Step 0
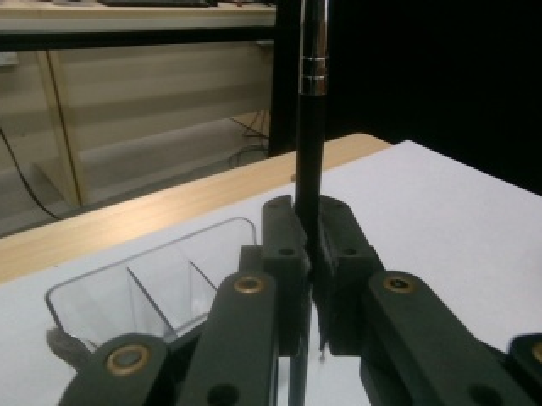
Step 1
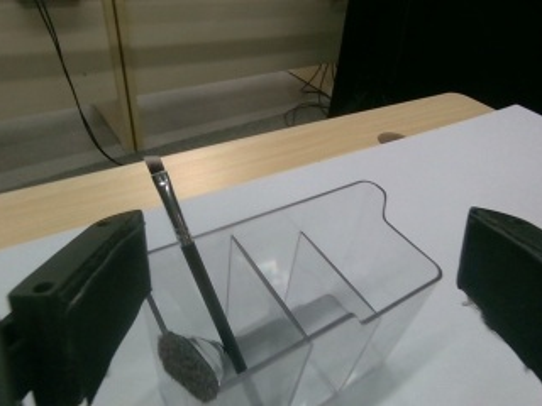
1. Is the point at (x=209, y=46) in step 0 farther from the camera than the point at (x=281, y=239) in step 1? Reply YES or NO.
YES
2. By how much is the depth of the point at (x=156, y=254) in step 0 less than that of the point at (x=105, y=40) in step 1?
0.971 m
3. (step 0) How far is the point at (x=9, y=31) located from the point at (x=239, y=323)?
0.985 m
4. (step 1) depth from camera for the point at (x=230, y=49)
1.504 m
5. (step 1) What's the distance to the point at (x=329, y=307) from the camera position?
0.185 m
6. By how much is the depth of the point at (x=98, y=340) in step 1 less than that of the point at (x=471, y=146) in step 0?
1.004 m
